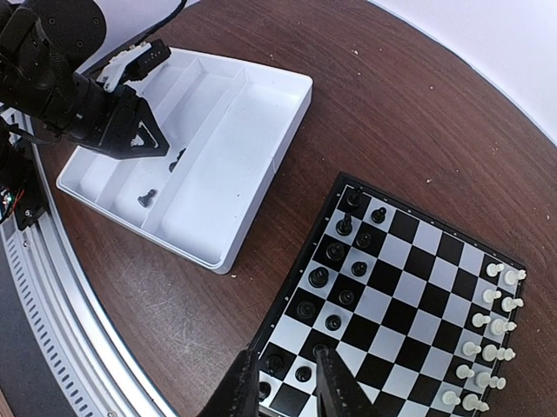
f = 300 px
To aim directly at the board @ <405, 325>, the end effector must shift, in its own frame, down.
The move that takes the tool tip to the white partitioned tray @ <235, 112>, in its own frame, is 6.8 centimeters left, 4.9 centimeters up and 34.7 centimeters forward.
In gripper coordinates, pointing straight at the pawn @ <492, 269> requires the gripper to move down.
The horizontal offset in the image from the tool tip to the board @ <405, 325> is 12.5 centimeters right.
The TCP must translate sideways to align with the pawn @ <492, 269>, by 24.5 centimeters right.
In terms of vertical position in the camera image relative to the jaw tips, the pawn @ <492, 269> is further up.
